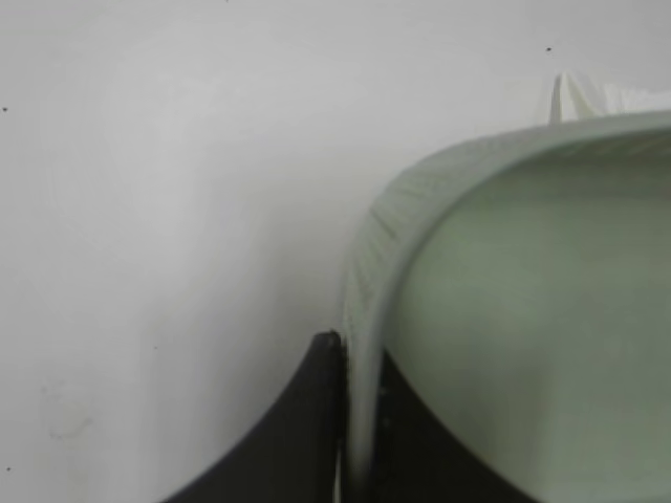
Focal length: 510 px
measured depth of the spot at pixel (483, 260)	0.174m
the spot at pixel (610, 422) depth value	0.191m
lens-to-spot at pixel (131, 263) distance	0.203m
